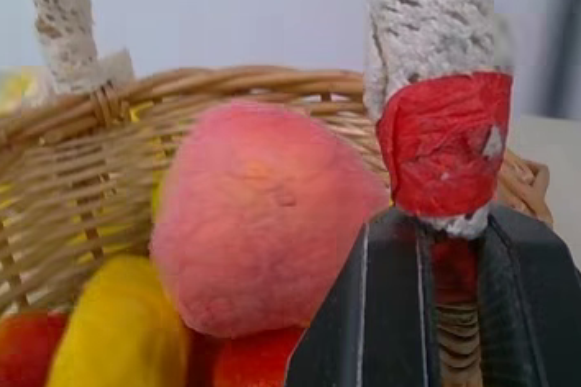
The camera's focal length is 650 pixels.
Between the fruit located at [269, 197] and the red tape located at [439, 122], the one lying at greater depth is the fruit.
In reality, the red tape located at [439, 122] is 0.016 m wide.
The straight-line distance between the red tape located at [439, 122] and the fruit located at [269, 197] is 0.097 m.
